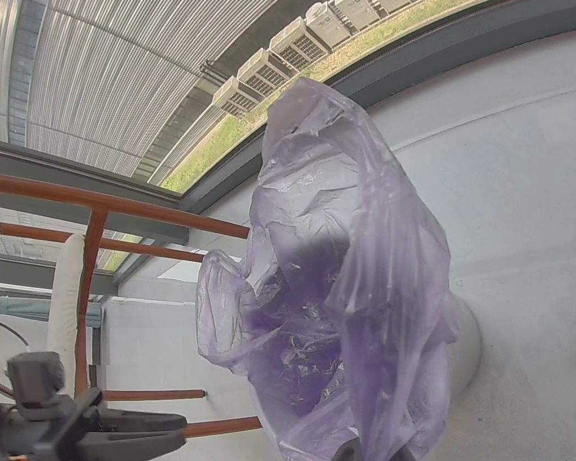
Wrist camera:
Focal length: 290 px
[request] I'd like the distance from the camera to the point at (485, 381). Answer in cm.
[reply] About 27.9 cm
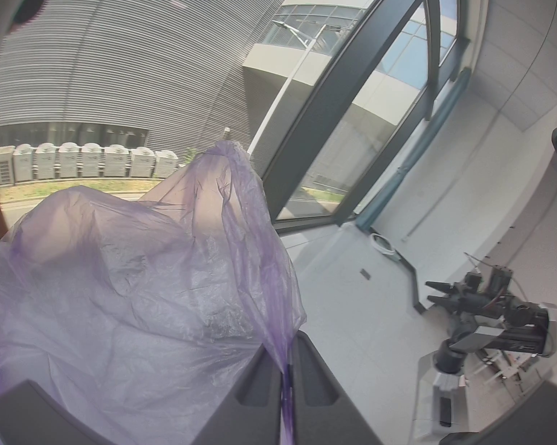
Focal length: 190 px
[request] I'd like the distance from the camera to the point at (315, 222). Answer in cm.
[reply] About 175.5 cm
